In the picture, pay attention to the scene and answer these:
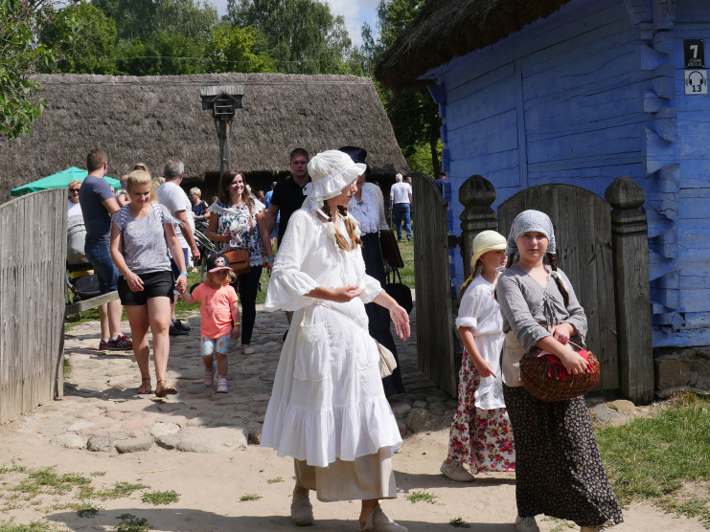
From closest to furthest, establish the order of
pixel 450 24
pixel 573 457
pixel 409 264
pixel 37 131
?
pixel 573 457, pixel 450 24, pixel 409 264, pixel 37 131

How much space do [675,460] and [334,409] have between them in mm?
2007

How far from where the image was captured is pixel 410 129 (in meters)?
33.6

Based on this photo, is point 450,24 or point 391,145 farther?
point 391,145

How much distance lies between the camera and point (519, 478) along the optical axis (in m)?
3.99

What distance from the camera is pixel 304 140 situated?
2432 centimetres

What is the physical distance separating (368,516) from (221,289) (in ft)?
10.9

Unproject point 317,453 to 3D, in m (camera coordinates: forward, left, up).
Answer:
(3.96, 0.17, -0.86)

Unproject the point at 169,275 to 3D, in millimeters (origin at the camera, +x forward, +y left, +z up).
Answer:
(7027, 1514, -71)

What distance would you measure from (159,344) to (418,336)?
6.99 ft

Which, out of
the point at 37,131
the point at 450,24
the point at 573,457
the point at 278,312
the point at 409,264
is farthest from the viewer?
the point at 37,131

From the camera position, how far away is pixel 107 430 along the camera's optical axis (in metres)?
6.15

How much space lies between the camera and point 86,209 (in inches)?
341

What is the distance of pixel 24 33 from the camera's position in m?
6.36

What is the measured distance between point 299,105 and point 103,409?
1930 cm

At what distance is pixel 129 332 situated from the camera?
34.3 ft

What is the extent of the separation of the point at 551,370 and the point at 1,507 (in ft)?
9.73

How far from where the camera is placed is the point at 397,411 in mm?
6243

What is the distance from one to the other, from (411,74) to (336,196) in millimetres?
5818

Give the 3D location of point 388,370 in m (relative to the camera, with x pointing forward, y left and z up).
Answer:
(4.22, -0.17, -0.52)

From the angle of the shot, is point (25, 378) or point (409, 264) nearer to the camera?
point (25, 378)

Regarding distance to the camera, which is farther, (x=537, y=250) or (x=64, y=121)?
(x=64, y=121)

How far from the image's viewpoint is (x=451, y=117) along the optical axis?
10612mm
